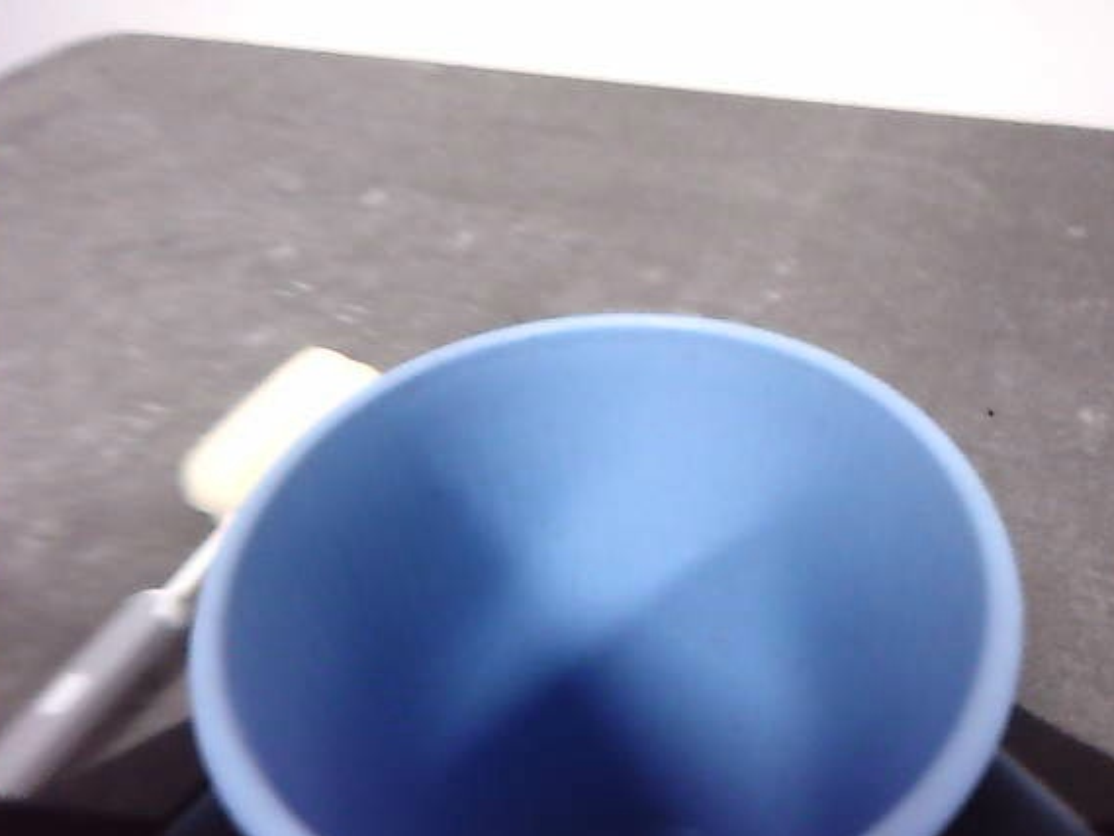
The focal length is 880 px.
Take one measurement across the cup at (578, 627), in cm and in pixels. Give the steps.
Real span ≈ 7.0 cm
Endpoints: (194, 627), (1021, 627)
Span in pixels = 1021 - 194 = 827 px
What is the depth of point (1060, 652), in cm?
29.0
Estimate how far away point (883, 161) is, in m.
0.534
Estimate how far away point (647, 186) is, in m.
0.531
